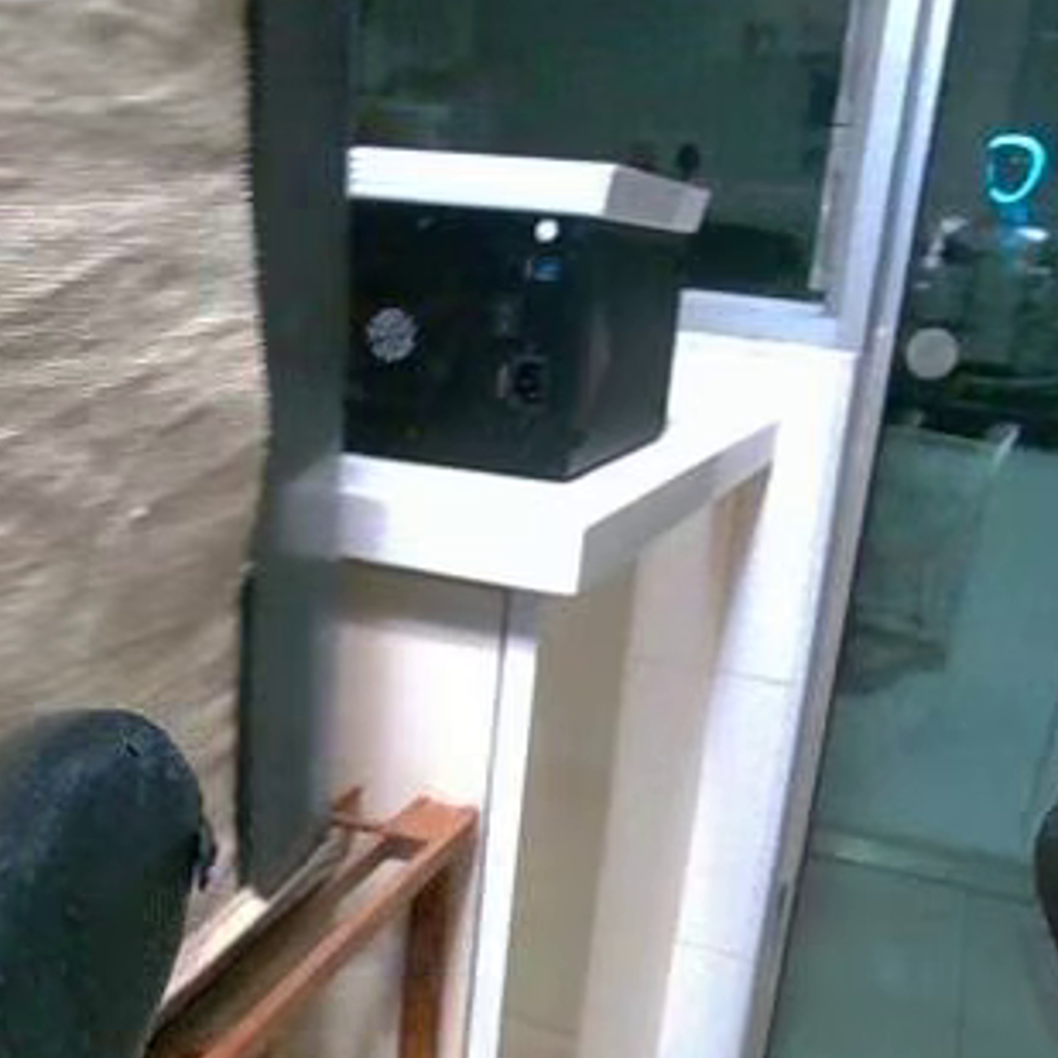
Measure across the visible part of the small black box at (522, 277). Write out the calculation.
Real size ≈ 15.5 cm
Edge pixels: (510, 472), (530, 161)
Size in the image = √((530 - 510)² + (472 - 161)²) = 312 px
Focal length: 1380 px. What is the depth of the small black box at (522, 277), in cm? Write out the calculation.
Distance = focal length × real size / size in the image = 1380 × 15.5 / 312 = 68.6 cm
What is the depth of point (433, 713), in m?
0.714
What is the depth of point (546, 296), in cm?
69.9
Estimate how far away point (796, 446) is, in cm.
103.4
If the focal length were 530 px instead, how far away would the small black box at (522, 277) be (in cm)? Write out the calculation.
Distance = focal length × real size / size in the image = 530 × 15.5 / 312 = 26.3 cm
